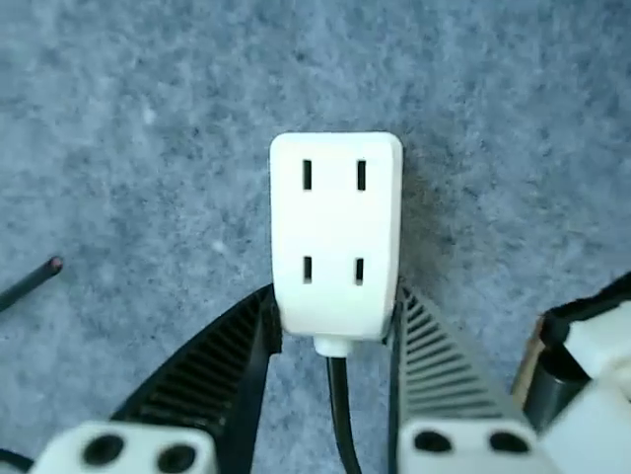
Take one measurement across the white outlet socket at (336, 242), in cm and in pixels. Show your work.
Real span ≈ 5.8 cm
Edges: (336, 132), (336, 356)
Span in the image = 356 - 132 = 224 px
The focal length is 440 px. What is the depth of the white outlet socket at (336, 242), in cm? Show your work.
Distance = focal length * real span / span in the image = 440 * 5.8 / 224 = 11.4 cm
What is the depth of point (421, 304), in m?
0.112
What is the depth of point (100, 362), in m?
0.143
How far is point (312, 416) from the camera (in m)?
0.155
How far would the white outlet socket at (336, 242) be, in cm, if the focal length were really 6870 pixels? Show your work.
Distance = focal length * real span / span in the image = 6870 * 5.8 / 224 = 177.9 cm
